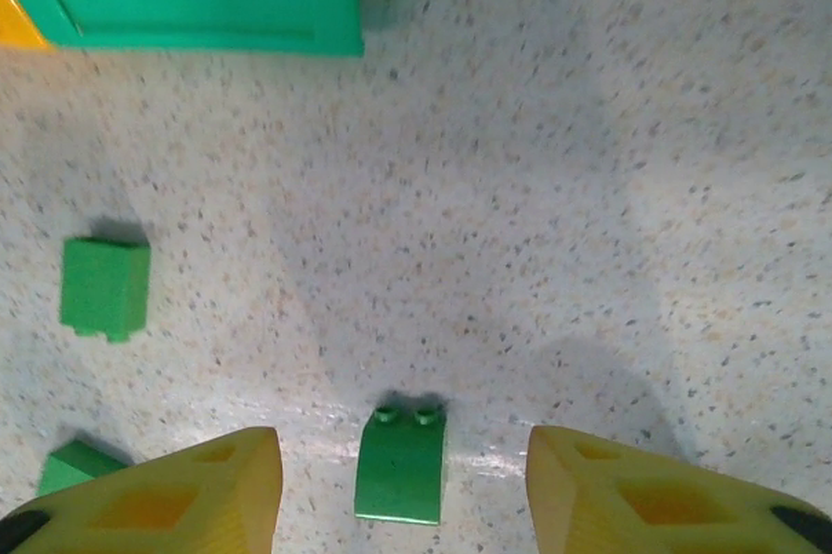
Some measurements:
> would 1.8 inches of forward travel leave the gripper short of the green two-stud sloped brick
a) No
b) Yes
b) Yes
